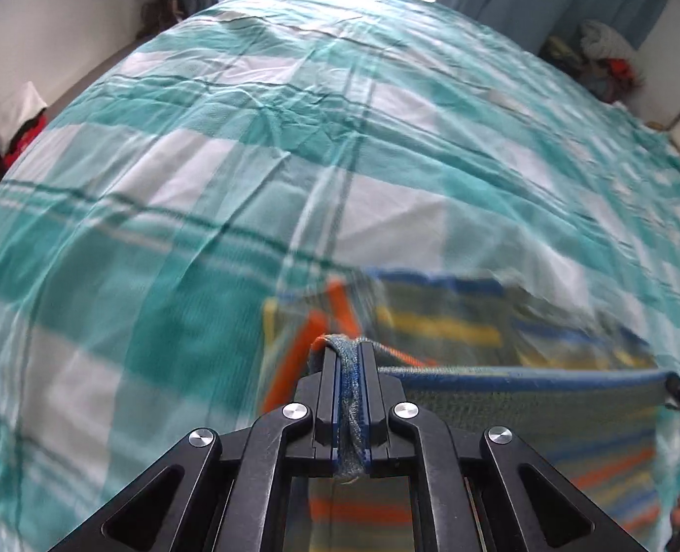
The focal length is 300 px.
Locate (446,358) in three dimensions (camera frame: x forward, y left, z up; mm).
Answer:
(161, -60, -47)

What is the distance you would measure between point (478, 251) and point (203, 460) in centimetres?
21.6

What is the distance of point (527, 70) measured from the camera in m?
0.639

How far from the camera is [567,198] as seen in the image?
304 millimetres

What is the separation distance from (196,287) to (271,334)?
0.176 ft

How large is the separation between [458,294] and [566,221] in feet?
0.707

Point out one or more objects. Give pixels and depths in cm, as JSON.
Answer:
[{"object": "checked bedspread", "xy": [177, 169], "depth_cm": 19.2}]

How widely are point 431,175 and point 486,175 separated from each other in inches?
2.79

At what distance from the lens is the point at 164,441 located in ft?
0.380

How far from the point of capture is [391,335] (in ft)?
0.530

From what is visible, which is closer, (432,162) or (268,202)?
(268,202)

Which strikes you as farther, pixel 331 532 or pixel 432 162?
pixel 432 162

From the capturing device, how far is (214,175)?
0.645ft

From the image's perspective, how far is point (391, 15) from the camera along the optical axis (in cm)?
52.8

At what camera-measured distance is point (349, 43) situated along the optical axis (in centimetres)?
36.3

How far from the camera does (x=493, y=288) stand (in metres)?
0.196

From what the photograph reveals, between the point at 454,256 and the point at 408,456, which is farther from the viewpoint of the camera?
the point at 454,256

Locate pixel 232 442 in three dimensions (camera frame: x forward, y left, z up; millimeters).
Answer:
(68, 29, -44)
